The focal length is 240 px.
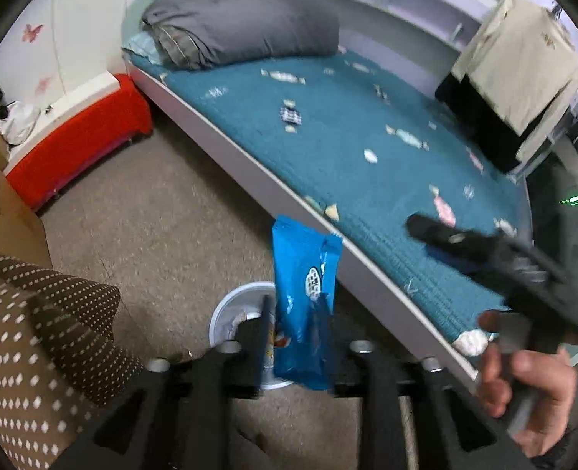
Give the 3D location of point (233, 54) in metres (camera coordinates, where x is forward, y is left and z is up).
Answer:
(0.686, 0.212, 0.686)

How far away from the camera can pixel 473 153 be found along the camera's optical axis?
81.8 cm

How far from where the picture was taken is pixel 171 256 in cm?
78.9

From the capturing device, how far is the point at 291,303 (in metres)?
0.115

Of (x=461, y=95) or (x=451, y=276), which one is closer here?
(x=451, y=276)

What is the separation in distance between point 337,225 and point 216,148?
0.421 meters

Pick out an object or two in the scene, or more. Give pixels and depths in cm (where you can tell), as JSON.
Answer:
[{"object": "teal quilt", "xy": [367, 147], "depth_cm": 60.2}, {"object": "blue snack packet", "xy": [306, 262], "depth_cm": 12.7}, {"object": "white round bin", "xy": [223, 320]}, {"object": "brown polka-dot tablecloth", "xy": [41, 331]}]

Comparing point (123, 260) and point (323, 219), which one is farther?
point (123, 260)

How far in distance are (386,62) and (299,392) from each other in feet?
5.710

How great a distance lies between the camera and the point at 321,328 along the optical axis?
92 millimetres

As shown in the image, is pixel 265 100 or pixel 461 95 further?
pixel 461 95

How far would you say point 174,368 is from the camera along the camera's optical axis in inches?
2.59

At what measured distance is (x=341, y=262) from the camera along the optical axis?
514mm

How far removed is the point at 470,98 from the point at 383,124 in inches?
21.41

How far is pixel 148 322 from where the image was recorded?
0.659 m

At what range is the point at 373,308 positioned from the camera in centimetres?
52.6

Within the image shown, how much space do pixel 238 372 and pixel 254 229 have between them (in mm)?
847

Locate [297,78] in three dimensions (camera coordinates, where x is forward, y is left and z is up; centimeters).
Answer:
(76.2, -2.9, 59.8)
